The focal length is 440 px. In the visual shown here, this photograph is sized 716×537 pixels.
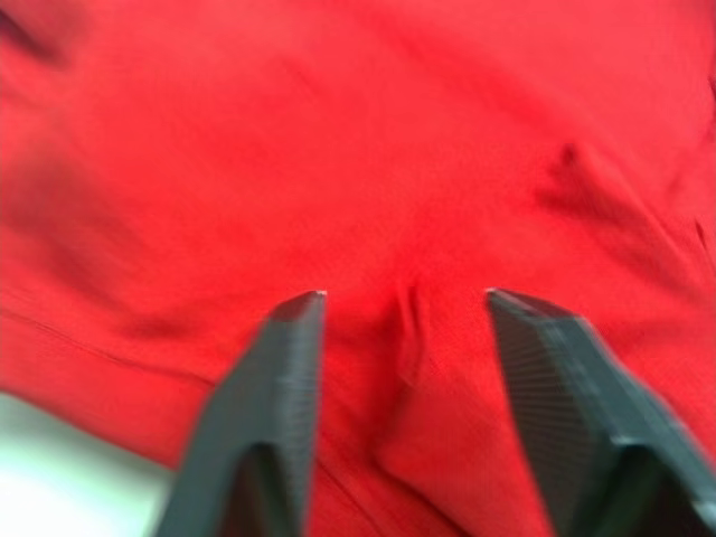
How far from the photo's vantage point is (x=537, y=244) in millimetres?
131

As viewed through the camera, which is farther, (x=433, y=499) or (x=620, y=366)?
(x=433, y=499)

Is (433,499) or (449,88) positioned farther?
(449,88)

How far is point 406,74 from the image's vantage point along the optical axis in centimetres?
16.0

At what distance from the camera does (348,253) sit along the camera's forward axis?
0.397ft

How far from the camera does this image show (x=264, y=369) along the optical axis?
0.069 metres

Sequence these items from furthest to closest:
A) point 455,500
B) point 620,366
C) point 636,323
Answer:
point 636,323, point 455,500, point 620,366

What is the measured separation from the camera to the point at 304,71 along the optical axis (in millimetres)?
147

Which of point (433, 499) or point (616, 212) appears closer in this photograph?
point (433, 499)

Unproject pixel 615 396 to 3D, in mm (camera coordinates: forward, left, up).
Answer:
(62, -36, -18)

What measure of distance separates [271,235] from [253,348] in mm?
51

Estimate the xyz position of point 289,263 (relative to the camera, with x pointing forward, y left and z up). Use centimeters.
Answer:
(11.6, 1.8, 0.1)

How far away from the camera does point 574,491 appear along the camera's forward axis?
0.066 meters

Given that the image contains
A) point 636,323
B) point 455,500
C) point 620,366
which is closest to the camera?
point 620,366

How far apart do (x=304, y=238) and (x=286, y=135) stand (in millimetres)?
35

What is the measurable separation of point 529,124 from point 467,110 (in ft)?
0.070

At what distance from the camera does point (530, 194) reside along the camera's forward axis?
139 millimetres

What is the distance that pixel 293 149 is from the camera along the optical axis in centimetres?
13.0

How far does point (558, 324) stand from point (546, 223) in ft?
0.231

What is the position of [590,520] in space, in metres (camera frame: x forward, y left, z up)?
(0.065, -0.035, -0.038)

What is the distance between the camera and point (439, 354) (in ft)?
0.359

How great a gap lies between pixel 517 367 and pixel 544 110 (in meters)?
0.106

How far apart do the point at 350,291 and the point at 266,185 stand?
39 mm
